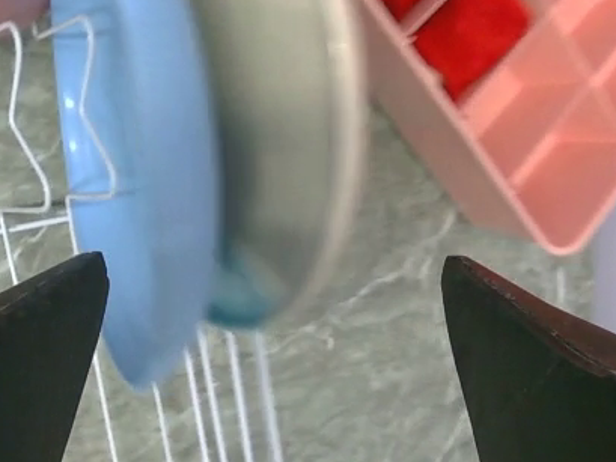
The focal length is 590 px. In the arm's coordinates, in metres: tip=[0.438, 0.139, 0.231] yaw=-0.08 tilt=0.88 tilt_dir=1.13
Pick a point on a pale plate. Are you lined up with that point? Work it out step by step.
Pale plate: at (280, 95)
Going straight down, the gripper lands at: (141, 205)
Error right in the picture ≈ 0.020 m
Error up in the picture ≈ 0.049 m
Picture right, in the arm's axes = (cos(yaw), sin(yaw)) = (cos(-0.08), sin(-0.08)) = (0.997, -0.080)
Picture up, in the arm's axes = (-sin(yaw), cos(yaw)) = (0.080, 0.997)
Move = error right · picture right + error up · picture up = 0.020 · (0.997, -0.080) + 0.049 · (0.080, 0.997) = (0.024, 0.047) m
New position = tip + move = (0.438, 0.139) + (0.024, 0.047) = (0.462, 0.186) m
Length of the move = √(0.024² + 0.047²) = 0.053 m
Lined up (within 0.02 m)? 0.053 ≥ 0.02, so no
